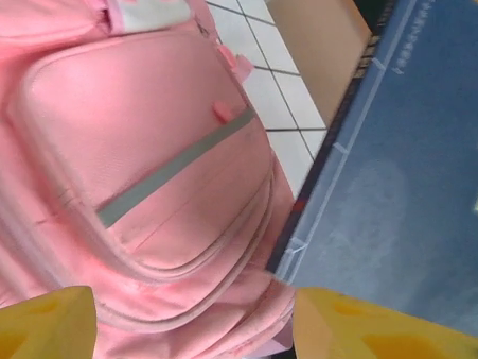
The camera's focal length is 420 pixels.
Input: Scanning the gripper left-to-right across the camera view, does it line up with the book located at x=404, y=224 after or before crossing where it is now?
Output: after
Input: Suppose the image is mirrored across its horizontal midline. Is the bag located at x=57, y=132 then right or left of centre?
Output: left
